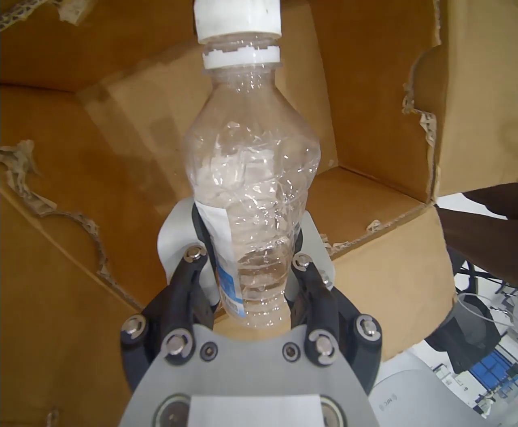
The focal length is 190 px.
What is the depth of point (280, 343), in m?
0.060
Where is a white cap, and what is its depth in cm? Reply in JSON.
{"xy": [236, 20], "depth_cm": 6.3}
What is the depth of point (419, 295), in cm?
18.9
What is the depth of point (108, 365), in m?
0.122
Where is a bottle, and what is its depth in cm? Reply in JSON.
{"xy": [250, 161], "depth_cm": 7.7}
